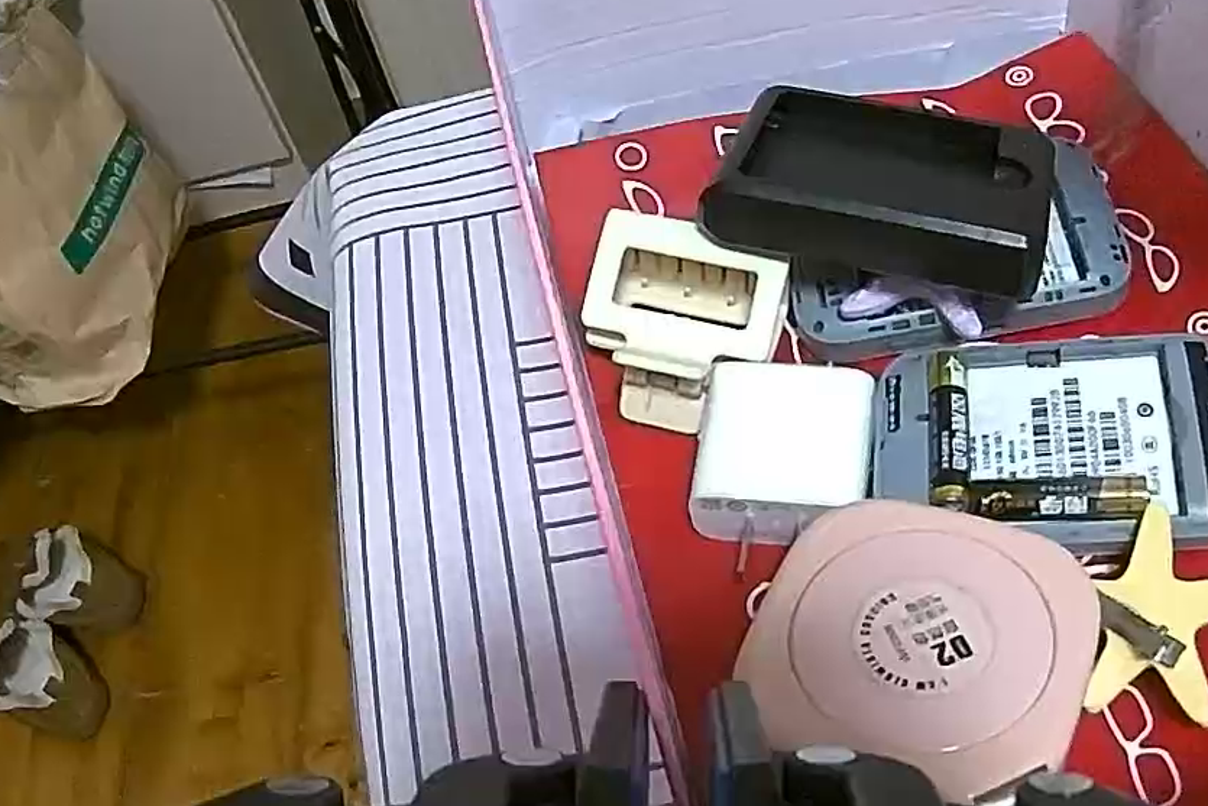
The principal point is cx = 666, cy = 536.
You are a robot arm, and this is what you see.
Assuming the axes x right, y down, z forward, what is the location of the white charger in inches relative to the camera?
1.1, 0.0, 10.3

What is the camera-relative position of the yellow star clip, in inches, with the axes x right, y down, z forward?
4.5, 1.5, 8.7

